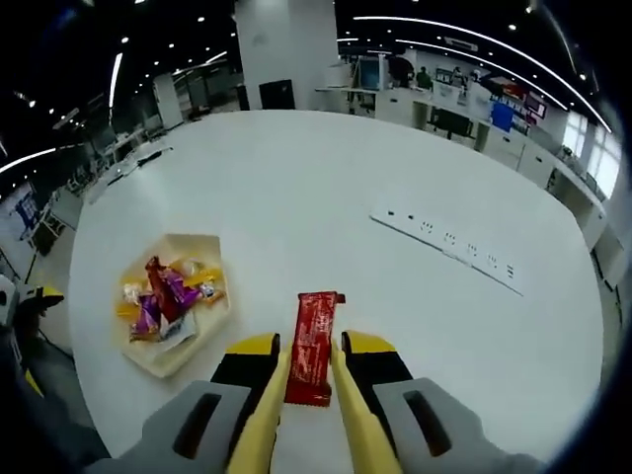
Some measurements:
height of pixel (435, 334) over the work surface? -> approx. 0 mm
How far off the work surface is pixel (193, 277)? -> approx. 27 mm
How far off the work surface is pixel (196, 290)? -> approx. 18 mm
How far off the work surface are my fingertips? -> approx. 80 mm
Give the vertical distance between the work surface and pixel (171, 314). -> approx. 19 mm
